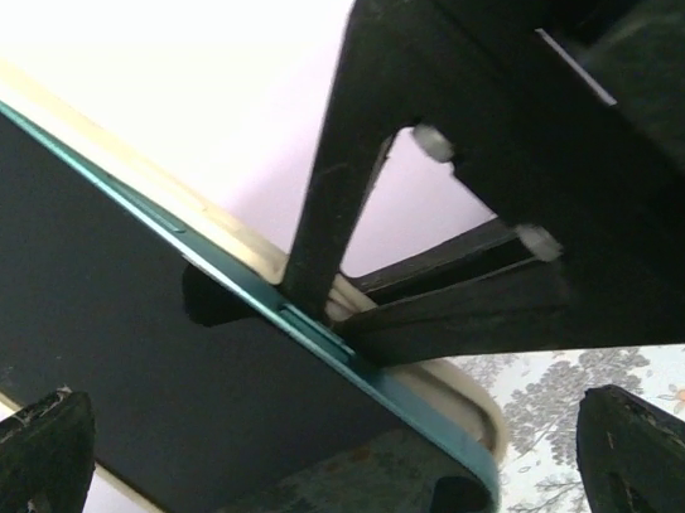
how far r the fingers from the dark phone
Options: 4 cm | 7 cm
7 cm

